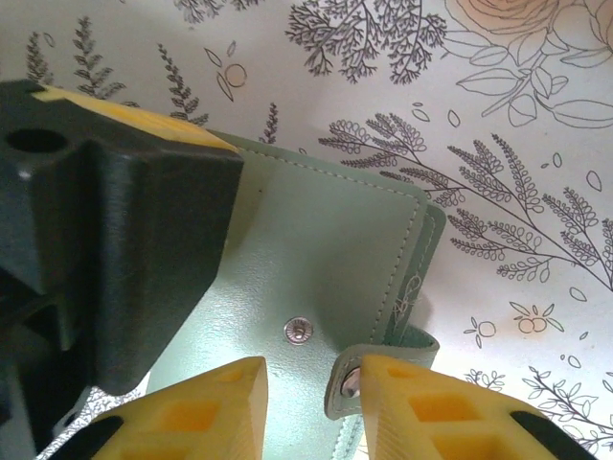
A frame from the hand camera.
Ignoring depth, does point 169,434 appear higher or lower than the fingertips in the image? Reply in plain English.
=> In the image, point 169,434 appears lower than the fingertips.
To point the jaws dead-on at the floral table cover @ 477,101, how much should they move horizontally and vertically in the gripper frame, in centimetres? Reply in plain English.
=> In the gripper's frame, pointing the fingers straight at the floral table cover @ 477,101 calls for a shift of 5.2 cm to the right and 5.9 cm up.
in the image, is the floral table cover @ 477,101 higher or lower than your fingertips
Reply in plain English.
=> The floral table cover @ 477,101 is higher in the image.
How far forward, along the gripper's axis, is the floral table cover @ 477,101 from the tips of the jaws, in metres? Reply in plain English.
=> For the fingertips to be even with the floral table cover @ 477,101, the arm must advance 0.052 m.
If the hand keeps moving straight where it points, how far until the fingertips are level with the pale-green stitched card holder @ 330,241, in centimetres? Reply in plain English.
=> The approach depth from the fingertips to the pale-green stitched card holder @ 330,241 is about 2.3 cm.
